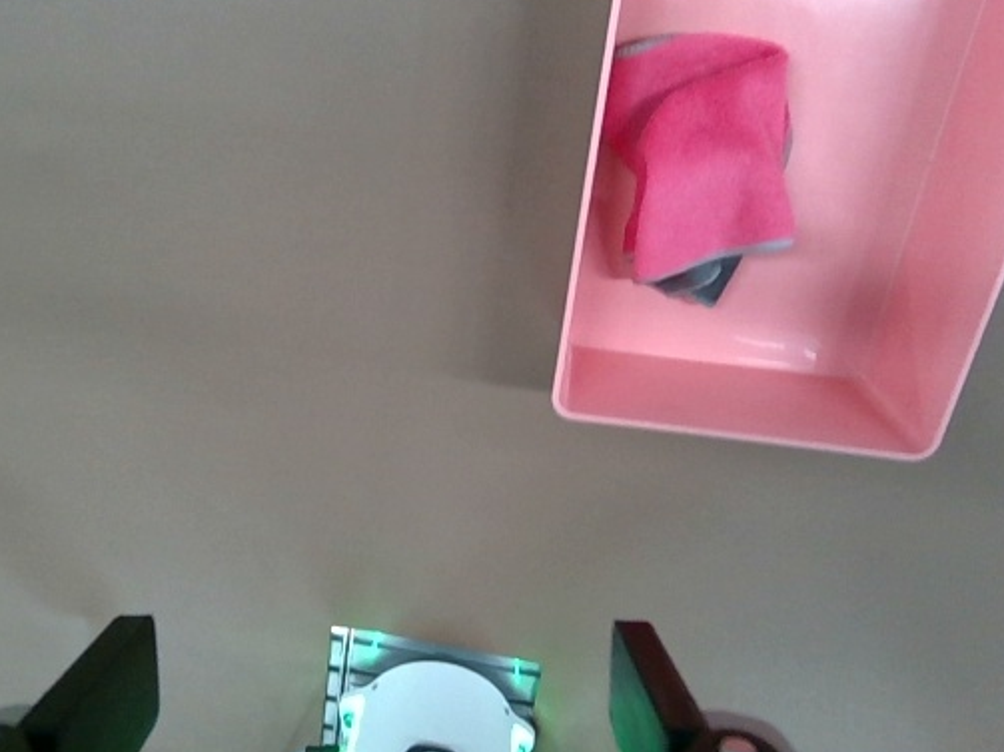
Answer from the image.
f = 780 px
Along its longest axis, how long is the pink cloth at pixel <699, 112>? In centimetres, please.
14.3 cm
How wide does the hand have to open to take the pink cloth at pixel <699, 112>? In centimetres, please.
9.4 cm
